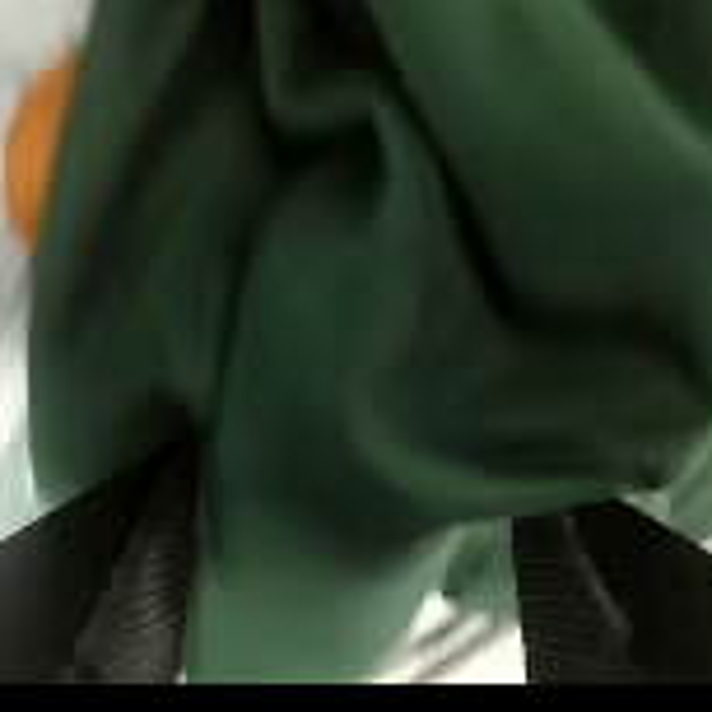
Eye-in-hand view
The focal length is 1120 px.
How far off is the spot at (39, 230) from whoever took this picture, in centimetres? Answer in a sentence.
The range from the camera to the spot at (39, 230) is 14.7 centimetres.
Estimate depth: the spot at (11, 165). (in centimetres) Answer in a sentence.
The spot at (11, 165) lies at roughly 15.0 centimetres from the camera.
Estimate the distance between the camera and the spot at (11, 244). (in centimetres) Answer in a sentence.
The spot at (11, 244) has a depth from the camera of 15.8 centimetres.
